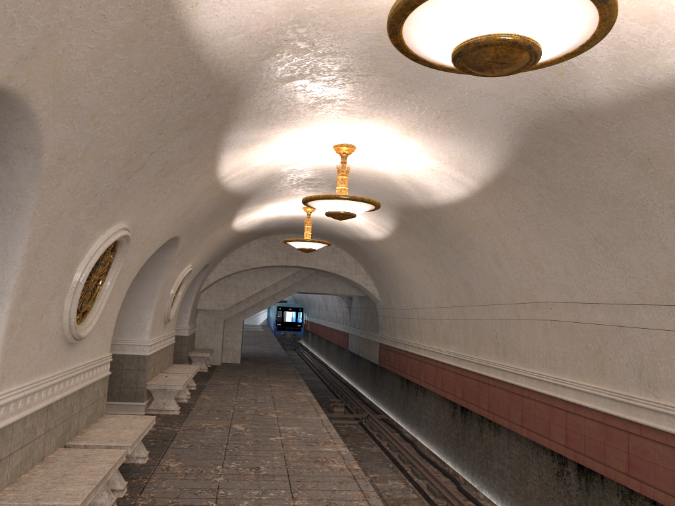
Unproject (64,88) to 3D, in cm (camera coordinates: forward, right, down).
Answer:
(306, -143, -86)

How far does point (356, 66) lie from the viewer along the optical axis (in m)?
4.95

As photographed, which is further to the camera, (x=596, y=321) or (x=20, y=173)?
(x=596, y=321)

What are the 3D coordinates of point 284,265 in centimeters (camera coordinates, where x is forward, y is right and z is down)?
(1700, -154, 37)

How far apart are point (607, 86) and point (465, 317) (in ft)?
22.1

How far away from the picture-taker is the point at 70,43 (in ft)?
9.14

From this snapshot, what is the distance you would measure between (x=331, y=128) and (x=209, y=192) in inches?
81.0

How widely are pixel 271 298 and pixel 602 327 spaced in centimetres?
1371

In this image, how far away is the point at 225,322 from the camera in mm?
18852

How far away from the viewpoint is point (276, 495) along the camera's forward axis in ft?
19.6

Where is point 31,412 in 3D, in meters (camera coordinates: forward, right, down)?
(4.62, -2.42, 1.26)

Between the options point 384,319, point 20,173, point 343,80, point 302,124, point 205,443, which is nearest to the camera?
point 20,173

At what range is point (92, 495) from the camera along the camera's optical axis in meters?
4.37

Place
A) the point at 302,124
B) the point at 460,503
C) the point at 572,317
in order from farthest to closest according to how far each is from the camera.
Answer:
the point at 460,503, the point at 572,317, the point at 302,124

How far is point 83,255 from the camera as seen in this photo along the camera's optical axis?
5.07m

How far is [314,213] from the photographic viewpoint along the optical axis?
13.0m

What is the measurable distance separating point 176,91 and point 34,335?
219 centimetres

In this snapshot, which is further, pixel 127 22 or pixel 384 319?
pixel 384 319

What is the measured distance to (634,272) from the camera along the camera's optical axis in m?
5.62

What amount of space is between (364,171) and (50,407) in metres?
5.27

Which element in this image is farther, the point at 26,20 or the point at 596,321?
the point at 596,321

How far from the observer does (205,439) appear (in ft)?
27.0

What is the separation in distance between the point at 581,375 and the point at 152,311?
22.0 ft
